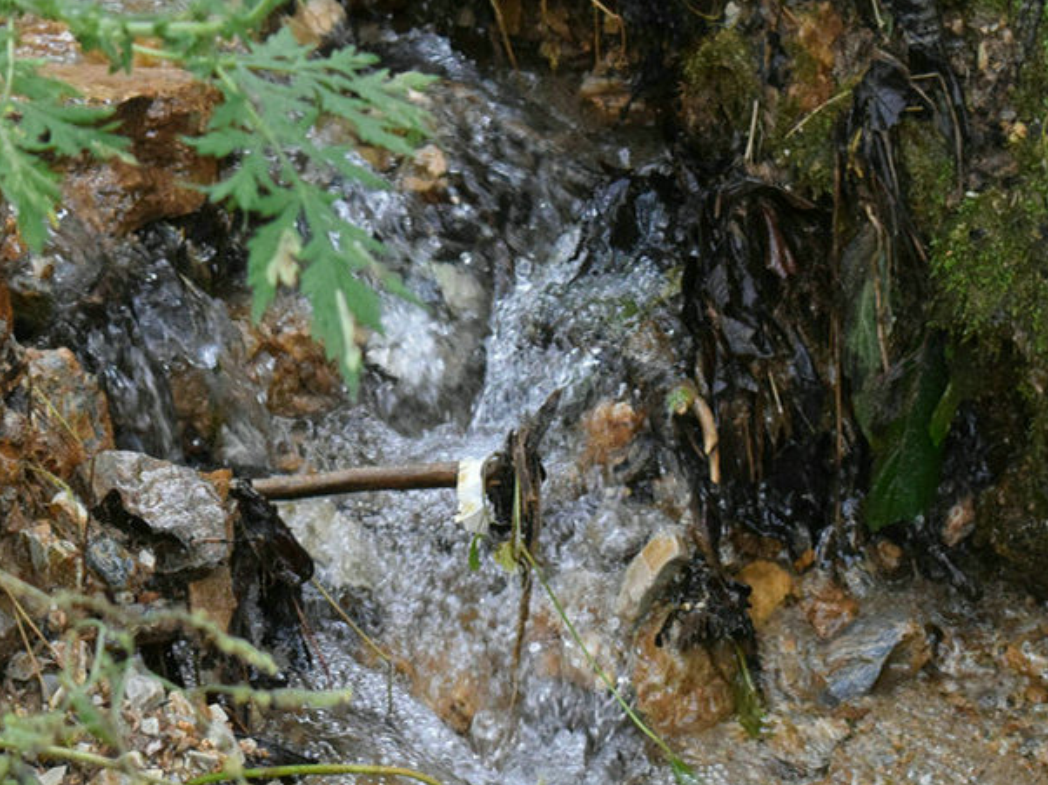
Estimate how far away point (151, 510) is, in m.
3.10
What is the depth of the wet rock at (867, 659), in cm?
371.7
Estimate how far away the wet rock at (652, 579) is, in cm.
365.6
